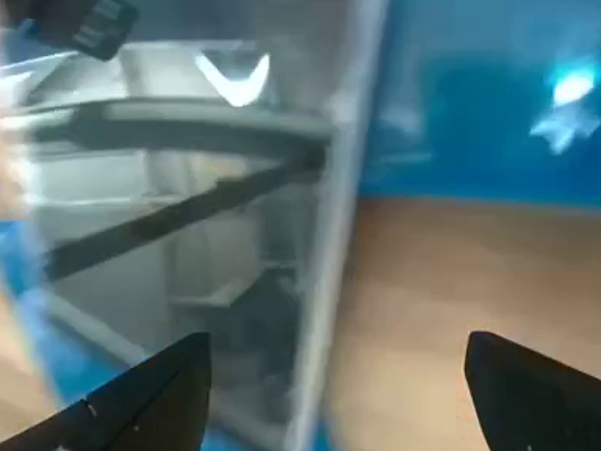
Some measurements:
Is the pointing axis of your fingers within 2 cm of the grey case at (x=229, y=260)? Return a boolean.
false
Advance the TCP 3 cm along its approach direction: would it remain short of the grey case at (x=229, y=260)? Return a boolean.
true
